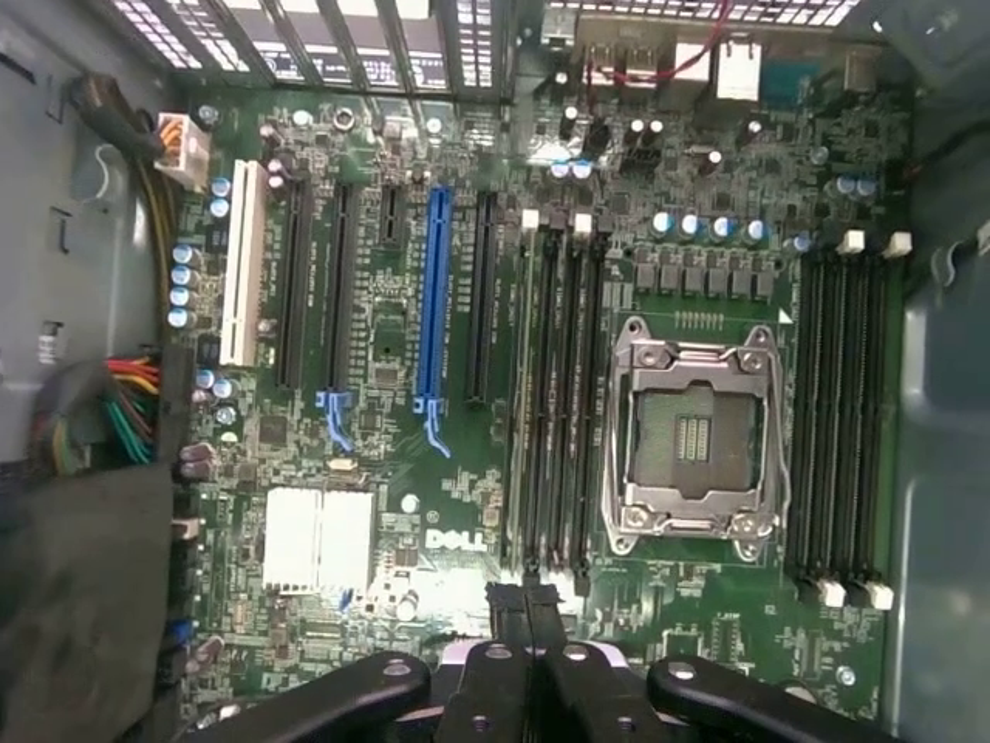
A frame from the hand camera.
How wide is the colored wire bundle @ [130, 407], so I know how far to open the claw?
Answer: 0.021 metres
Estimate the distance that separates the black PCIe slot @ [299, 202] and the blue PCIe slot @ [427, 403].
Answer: 0.101 metres
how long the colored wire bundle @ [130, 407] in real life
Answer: 0.037 metres
